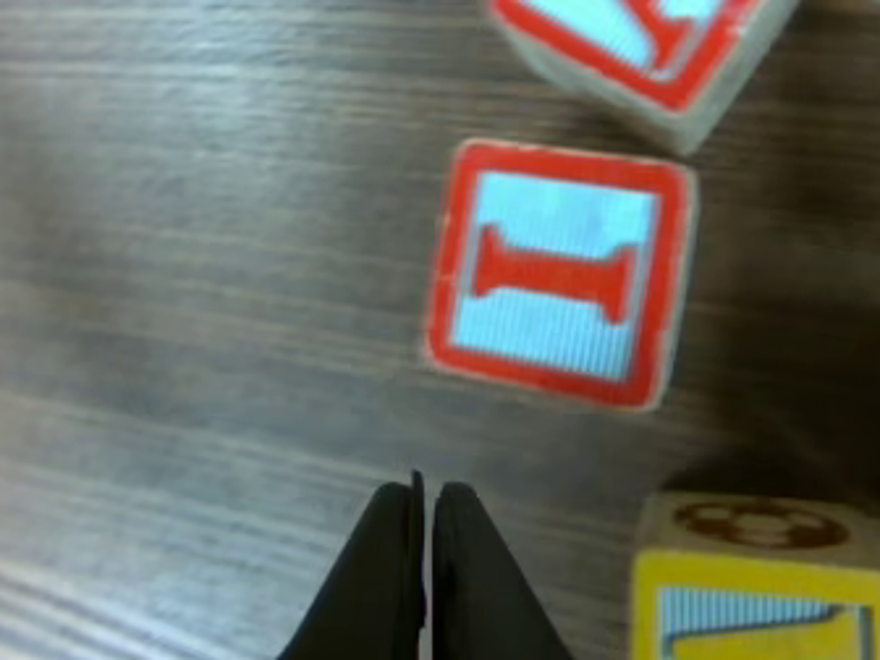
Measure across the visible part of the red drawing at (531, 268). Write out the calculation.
True size ≈ 1.9 cm
Endpoints: (478, 259), (630, 286)
Size in the image = √((630 - 478)² + (286 - 259)²) = 154 px
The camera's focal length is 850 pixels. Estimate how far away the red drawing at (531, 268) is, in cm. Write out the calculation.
Depth = focal length · true size / size in the image = 850 · 1.9 / 154 = 10.5 cm
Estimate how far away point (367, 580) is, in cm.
6.9
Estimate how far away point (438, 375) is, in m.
0.138
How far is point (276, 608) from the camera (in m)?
0.145
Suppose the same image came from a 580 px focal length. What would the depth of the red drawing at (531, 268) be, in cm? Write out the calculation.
Depth = focal length · true size / size in the image = 580 · 1.9 / 154 = 7.2 cm
